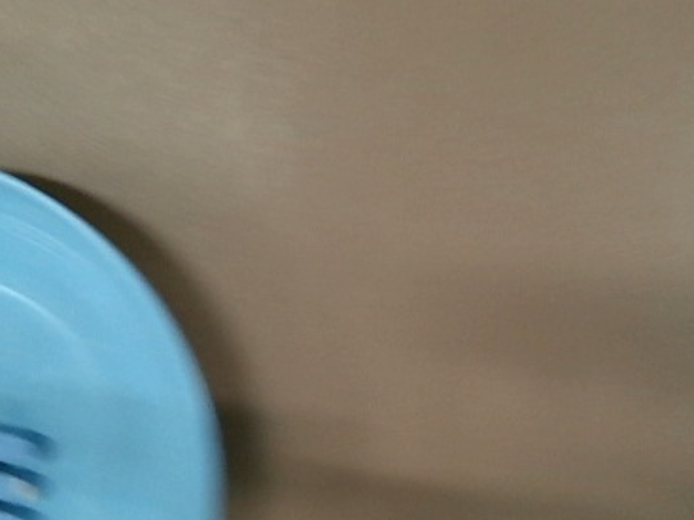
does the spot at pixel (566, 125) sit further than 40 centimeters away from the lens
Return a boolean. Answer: false
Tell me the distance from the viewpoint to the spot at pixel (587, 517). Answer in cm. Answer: 23.5
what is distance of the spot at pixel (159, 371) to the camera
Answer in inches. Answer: 9.3
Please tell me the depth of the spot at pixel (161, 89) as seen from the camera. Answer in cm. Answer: 23.8
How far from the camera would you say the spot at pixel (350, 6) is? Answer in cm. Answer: 23.1
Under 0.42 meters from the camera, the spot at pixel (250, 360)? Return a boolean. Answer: true
